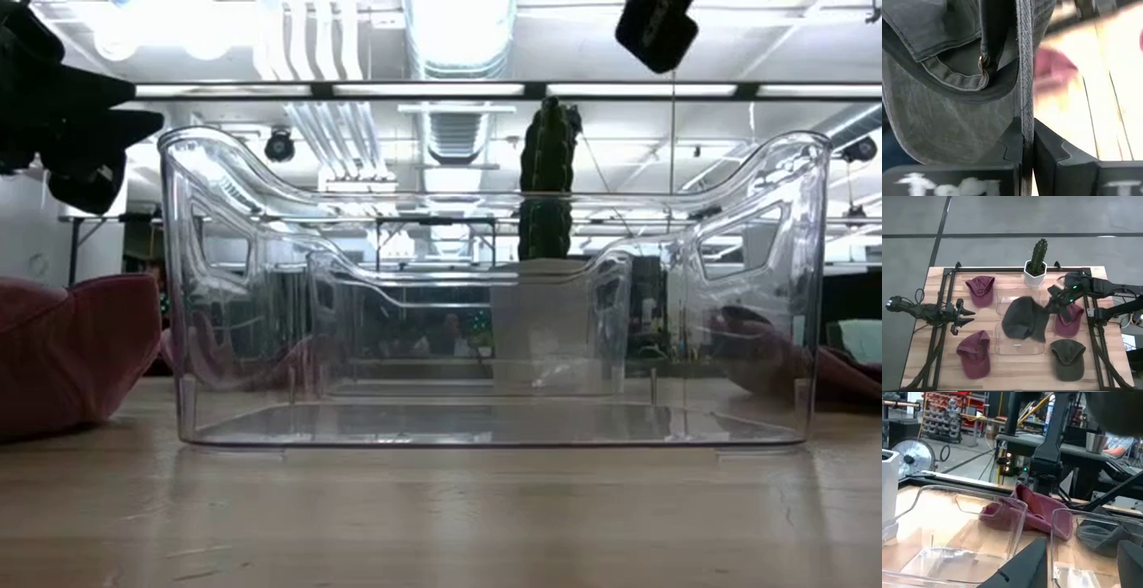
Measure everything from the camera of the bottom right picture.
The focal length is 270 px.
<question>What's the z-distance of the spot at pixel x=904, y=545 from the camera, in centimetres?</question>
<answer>48.2 centimetres.</answer>
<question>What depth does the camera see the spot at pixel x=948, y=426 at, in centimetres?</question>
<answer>429.7 centimetres.</answer>
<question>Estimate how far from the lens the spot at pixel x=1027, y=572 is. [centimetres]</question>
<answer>7.5 centimetres.</answer>
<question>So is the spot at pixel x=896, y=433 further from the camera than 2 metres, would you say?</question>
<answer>Yes.</answer>
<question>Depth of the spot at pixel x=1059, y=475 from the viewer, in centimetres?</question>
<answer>74.7 centimetres.</answer>
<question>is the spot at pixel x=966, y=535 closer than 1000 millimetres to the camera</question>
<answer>Yes.</answer>
